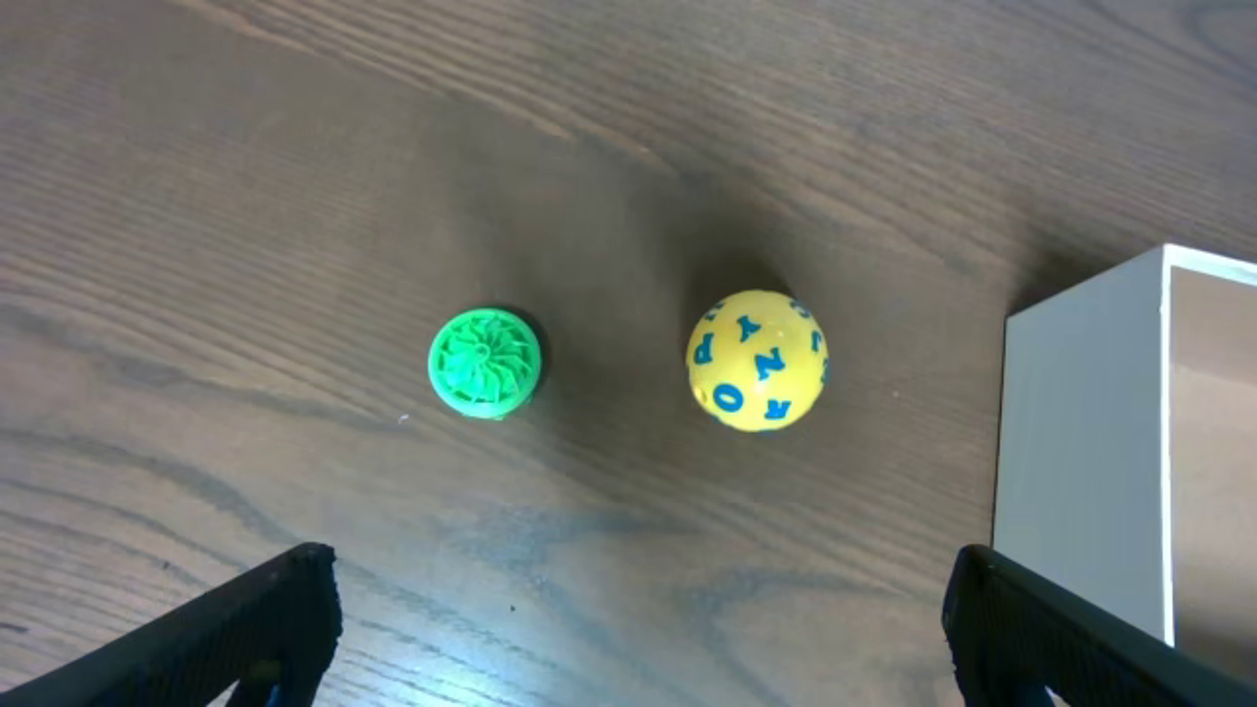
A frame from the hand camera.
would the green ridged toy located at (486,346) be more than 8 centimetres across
No.
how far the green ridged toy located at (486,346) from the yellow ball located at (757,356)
Around 12 centimetres.
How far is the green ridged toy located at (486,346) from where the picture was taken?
Around 30 centimetres.
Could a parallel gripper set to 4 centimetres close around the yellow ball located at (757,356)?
No.
